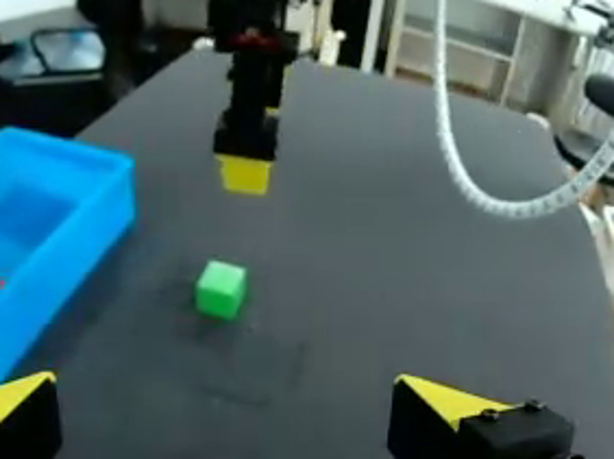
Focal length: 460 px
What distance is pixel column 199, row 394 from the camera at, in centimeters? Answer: Approx. 30.2 cm.
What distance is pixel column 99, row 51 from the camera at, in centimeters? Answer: Approx. 166.9 cm.
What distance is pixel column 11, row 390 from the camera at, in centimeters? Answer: Approx. 8.3 cm.
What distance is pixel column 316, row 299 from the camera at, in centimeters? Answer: Approx. 39.1 cm.
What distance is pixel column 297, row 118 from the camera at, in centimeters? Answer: Approx. 64.5 cm.
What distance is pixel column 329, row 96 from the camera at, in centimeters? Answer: Approx. 72.0 cm.
